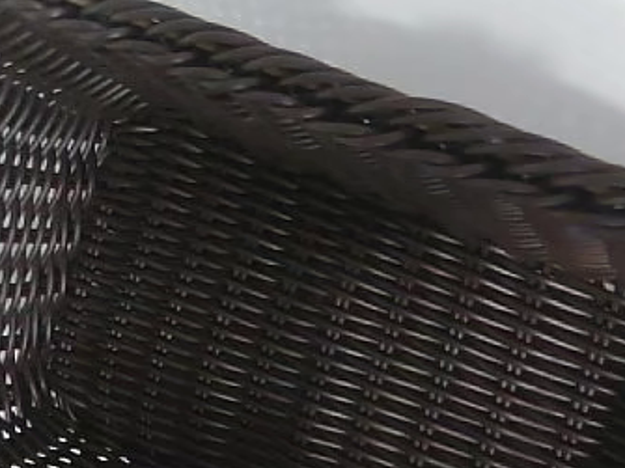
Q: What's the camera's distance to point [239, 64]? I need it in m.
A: 0.235 m.
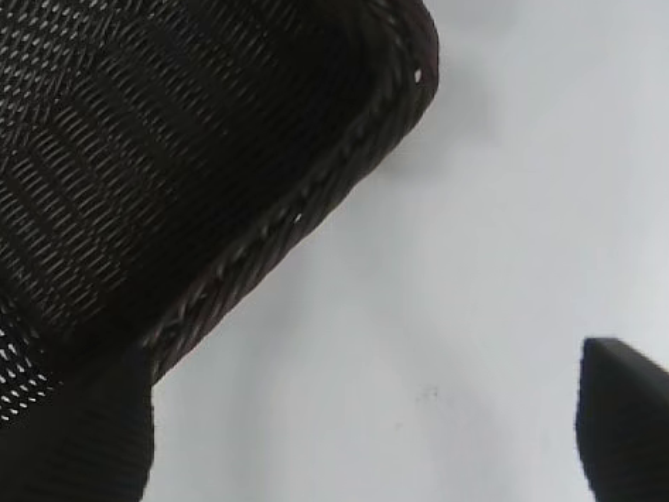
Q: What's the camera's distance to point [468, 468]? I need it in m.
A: 0.325 m.
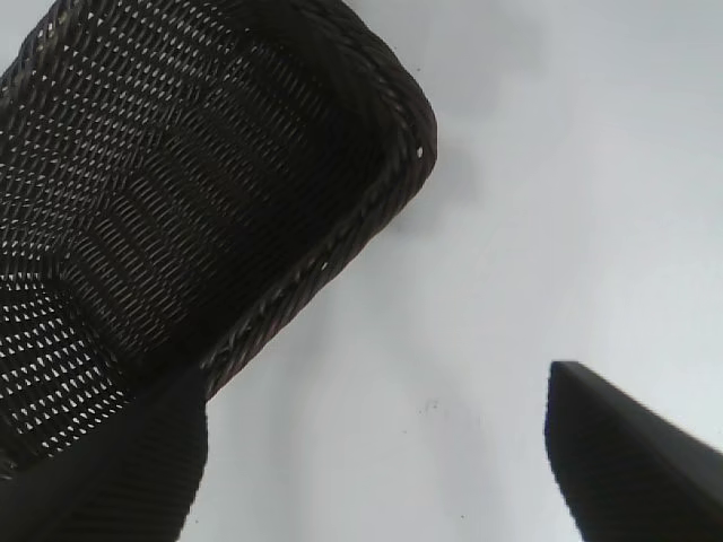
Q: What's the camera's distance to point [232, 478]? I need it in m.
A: 0.354 m.
